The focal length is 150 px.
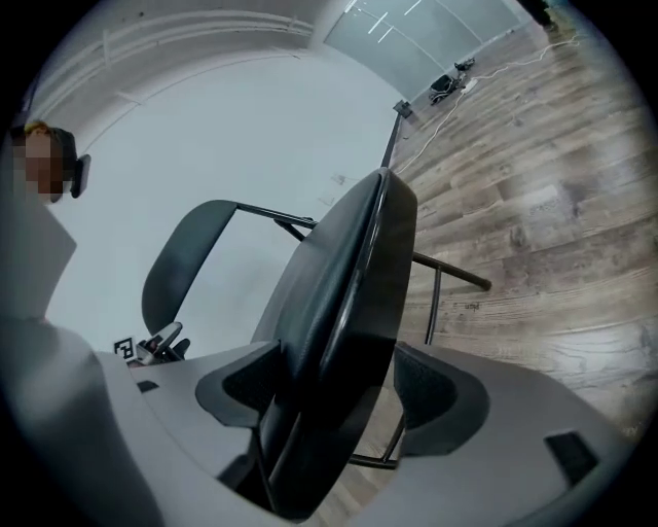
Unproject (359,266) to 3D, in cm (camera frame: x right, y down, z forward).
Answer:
(1.7, 0.2, 9.1)

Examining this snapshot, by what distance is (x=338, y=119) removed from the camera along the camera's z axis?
1176mm

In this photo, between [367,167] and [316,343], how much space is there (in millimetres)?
1421

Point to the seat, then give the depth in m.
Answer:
(351,288), 0.087 m

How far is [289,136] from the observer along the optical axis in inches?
34.28

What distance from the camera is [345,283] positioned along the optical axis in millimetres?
89

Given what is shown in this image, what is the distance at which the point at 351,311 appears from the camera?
0.083m

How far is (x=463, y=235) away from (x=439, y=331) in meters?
0.324

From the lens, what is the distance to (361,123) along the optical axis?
135.4 centimetres

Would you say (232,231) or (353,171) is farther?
(353,171)

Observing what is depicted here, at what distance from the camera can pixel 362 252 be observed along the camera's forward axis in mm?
94

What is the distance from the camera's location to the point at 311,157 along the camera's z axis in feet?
2.986

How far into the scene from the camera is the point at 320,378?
7.3cm

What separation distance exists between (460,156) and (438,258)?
581mm

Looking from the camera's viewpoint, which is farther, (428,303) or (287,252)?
(287,252)

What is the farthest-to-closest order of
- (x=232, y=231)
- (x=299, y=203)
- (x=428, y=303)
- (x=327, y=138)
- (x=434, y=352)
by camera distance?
(x=327, y=138), (x=299, y=203), (x=232, y=231), (x=428, y=303), (x=434, y=352)

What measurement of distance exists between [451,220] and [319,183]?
2.441ft

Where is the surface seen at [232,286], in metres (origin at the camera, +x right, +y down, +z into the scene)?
(-0.419, 0.100, 0.595)
